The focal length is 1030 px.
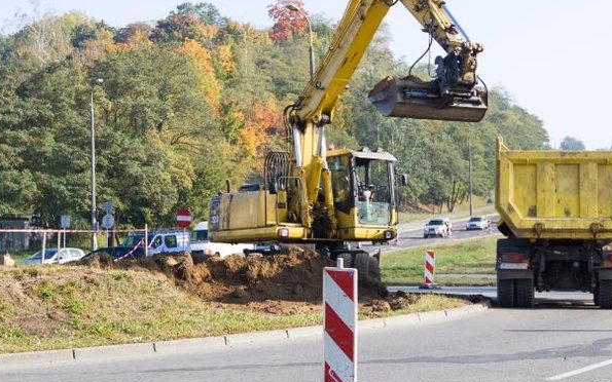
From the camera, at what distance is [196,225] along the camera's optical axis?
6154cm

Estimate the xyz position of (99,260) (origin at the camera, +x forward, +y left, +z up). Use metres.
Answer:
(19.31, 3.85, -1.30)

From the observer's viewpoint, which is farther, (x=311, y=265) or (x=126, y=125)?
(x=126, y=125)

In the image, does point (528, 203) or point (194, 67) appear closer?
point (528, 203)

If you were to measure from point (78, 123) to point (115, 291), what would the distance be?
42.6 m

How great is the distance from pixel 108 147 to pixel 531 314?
135ft

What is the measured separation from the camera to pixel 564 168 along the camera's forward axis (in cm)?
2037

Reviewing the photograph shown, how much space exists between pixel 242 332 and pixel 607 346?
5206 millimetres

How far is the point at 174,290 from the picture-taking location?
17.6 m

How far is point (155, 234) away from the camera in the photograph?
147 feet

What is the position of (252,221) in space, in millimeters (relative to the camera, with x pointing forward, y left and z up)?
(22031, 1141, -648)

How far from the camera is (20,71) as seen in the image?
59.6 meters

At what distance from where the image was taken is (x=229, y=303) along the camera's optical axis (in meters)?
19.3

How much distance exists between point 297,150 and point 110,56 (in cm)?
4389

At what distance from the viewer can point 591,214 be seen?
20.1 meters

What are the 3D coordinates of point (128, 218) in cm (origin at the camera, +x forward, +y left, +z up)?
(6077, 1044, -160)

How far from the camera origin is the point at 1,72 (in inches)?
2150

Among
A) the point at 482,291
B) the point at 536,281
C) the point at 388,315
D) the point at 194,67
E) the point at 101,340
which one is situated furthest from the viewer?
the point at 194,67

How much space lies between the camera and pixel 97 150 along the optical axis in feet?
188

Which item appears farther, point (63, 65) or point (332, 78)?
point (63, 65)

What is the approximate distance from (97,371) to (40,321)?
2.77 metres

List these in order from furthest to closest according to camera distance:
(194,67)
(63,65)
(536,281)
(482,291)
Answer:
(194,67) > (63,65) > (482,291) > (536,281)

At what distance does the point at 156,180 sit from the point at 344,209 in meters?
36.6
